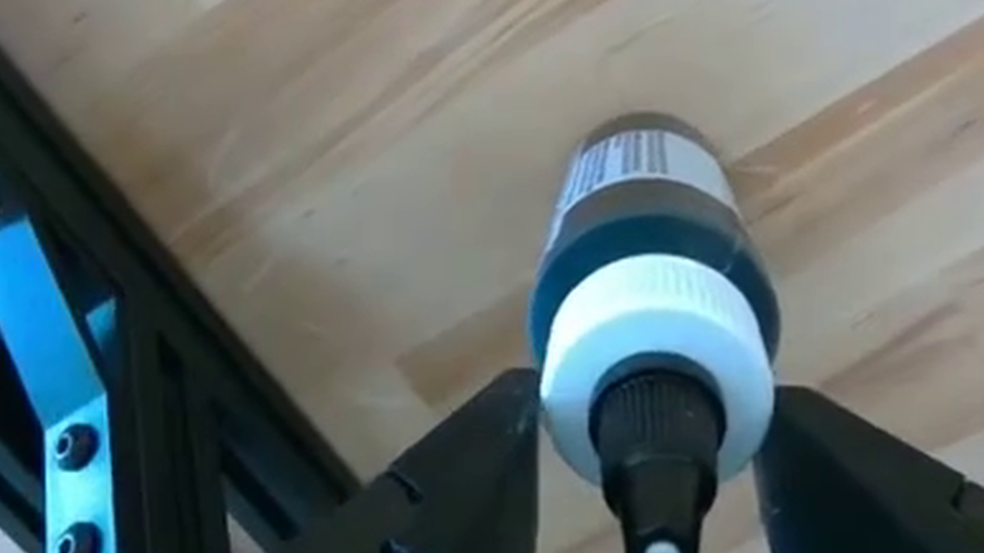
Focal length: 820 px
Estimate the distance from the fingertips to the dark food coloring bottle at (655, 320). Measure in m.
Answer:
0.028 m
